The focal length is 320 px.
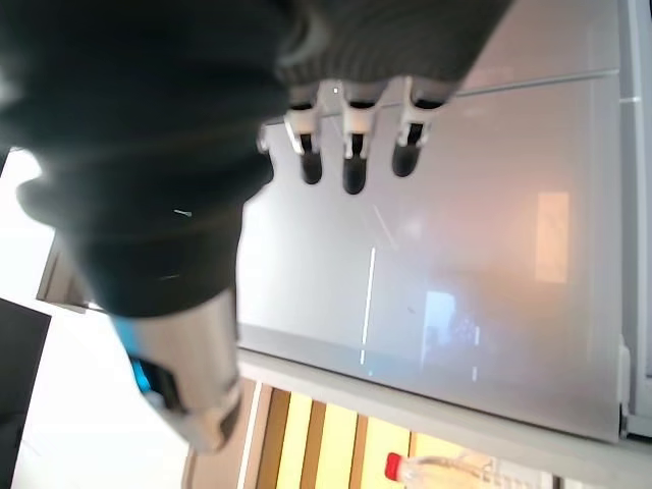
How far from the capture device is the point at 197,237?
0.069 m

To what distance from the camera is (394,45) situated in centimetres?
7.2

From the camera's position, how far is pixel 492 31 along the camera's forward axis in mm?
74

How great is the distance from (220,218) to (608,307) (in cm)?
41.8

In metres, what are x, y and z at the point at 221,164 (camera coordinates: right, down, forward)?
(-0.017, -0.019, 0.063)

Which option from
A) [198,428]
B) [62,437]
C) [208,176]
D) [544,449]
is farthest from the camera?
[62,437]

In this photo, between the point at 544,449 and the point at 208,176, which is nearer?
the point at 208,176

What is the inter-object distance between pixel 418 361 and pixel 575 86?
400 millimetres

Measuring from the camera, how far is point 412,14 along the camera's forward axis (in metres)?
0.066

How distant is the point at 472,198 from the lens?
421 mm

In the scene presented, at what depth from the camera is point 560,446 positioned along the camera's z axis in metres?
0.287

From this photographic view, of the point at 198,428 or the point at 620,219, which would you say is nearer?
the point at 198,428

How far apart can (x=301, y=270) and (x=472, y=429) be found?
0.295 meters

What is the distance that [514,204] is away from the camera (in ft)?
1.298

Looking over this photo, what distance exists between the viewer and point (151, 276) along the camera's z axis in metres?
0.070

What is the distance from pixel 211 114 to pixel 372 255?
416 mm

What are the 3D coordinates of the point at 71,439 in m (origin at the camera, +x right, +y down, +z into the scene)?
(-0.702, 0.529, 0.945)

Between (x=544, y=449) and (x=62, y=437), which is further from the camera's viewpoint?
(x=62, y=437)

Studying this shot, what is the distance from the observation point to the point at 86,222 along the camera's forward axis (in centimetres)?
6.1

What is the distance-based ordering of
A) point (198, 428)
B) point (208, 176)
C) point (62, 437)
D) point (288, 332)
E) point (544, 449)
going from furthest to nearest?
point (62, 437) > point (288, 332) > point (544, 449) > point (198, 428) > point (208, 176)

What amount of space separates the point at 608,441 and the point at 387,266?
279 mm

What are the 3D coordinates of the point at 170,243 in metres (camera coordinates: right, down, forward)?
(-0.029, -0.003, 0.067)

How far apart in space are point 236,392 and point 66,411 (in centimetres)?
121.8
